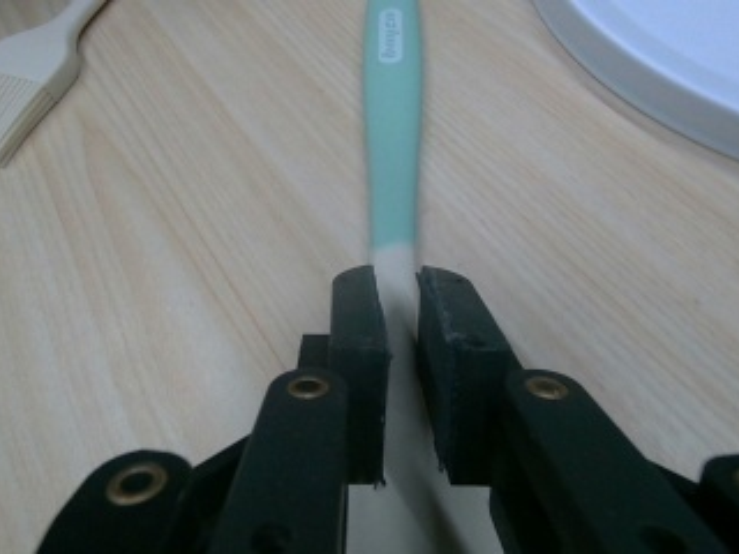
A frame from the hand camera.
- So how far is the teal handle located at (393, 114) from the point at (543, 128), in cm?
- 4.2cm
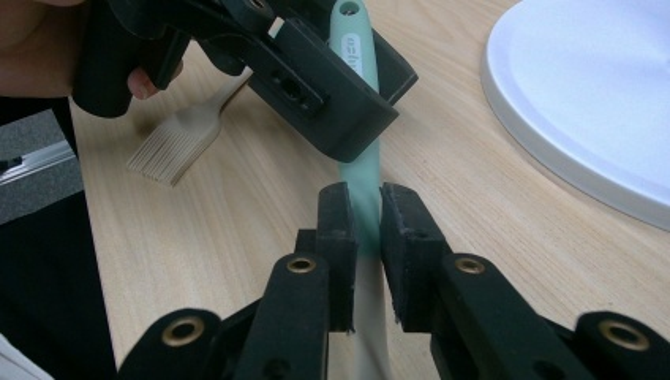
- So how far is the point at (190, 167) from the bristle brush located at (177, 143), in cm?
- 1.5cm
